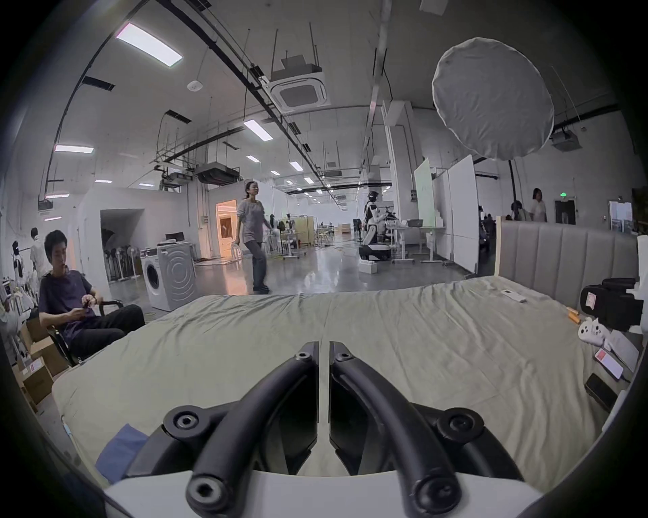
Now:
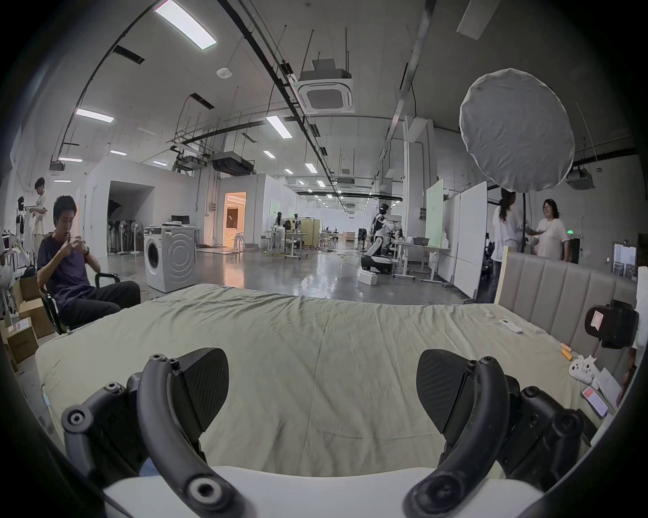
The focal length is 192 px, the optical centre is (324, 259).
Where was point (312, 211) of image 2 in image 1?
[304, 209]
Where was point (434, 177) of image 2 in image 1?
[420, 158]
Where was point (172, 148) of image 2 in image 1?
[156, 167]
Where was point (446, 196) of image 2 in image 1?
[434, 175]
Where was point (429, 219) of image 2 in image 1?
[421, 200]
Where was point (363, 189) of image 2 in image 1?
[352, 179]
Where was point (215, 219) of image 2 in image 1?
[209, 231]
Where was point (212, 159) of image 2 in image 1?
[197, 173]
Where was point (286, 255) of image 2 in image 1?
[284, 256]
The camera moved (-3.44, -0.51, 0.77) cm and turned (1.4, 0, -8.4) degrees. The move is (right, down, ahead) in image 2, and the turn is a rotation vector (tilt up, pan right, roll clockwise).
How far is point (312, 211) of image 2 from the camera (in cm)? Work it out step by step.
Match in image 1: (304, 209)
Lens distortion: small
With the camera's turn undone = (304, 209) rotated by (-1.4, 0, 8.4) degrees = (311, 212)
Disparity in x = 311 - 312 = -1 px, too small to triangulate
Estimated depth ≈ 749.3 cm
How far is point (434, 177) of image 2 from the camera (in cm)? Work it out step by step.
Match in image 1: (420, 158)
Lens distortion: too large to triangulate
Estimated depth ≈ 523.3 cm
